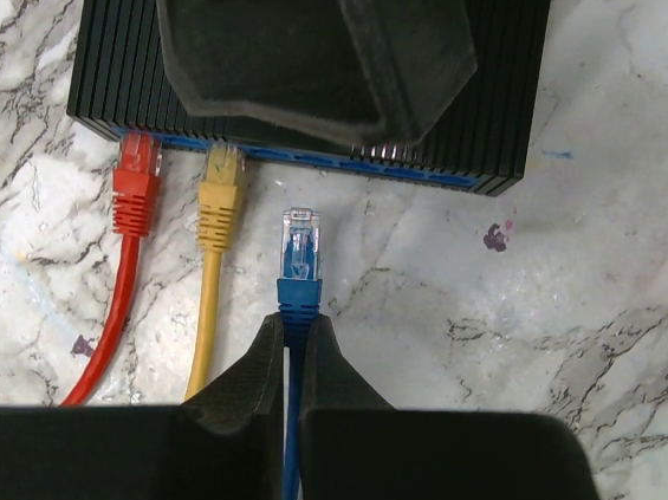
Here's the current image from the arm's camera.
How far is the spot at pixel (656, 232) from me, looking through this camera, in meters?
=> 0.160 m.
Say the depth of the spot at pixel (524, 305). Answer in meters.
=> About 0.160 m from the camera.
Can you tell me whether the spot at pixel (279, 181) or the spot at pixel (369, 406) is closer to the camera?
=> Looks like the spot at pixel (369, 406).
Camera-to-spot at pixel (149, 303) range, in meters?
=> The camera is 0.165 m from the spot at pixel (149, 303).
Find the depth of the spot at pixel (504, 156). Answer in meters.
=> Maybe 0.136 m.
